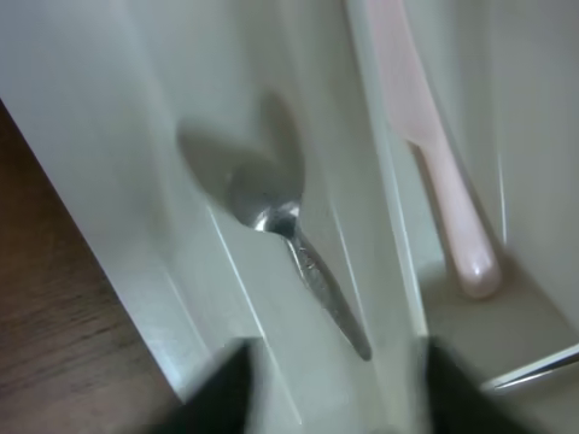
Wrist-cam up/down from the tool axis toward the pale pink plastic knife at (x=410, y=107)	up
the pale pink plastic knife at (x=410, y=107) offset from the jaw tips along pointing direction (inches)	4.0
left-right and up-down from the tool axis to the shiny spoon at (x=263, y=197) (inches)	left 1.3 and up 0.3
